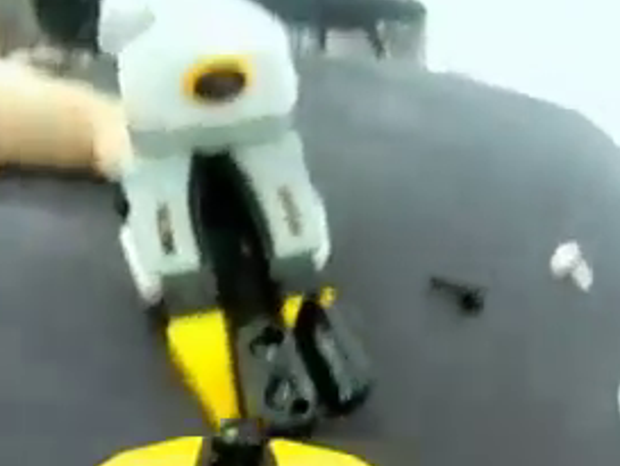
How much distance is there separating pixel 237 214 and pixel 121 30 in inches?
4.07

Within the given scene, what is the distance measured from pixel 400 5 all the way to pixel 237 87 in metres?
1.115

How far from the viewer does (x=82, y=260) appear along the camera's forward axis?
23.2 centimetres

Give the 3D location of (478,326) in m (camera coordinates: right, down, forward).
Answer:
(0.091, 0.050, 0.244)

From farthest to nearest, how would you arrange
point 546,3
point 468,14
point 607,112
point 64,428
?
point 468,14 > point 546,3 > point 607,112 > point 64,428

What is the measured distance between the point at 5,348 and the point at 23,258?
0.063 metres

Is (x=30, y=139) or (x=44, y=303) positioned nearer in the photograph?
(x=44, y=303)

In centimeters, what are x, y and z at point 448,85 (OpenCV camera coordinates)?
(18.2, -18.6, 58.0)

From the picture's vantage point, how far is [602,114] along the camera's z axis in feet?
1.988

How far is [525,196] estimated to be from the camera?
371mm

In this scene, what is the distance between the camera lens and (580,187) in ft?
1.351

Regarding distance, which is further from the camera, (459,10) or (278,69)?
(459,10)

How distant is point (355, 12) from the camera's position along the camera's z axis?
3.762ft

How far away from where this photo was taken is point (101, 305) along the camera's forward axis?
0.211 metres

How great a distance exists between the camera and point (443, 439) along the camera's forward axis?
0.186 m

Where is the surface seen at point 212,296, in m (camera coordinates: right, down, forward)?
(-0.038, 0.025, 0.182)

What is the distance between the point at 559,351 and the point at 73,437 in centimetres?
24.4

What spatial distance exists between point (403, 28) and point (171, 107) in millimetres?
1170

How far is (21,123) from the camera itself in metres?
0.263

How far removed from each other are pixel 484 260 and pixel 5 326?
0.273 metres

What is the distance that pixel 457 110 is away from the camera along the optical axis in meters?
0.505

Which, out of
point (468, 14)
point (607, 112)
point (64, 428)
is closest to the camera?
point (64, 428)

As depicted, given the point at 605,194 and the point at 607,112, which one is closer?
the point at 605,194
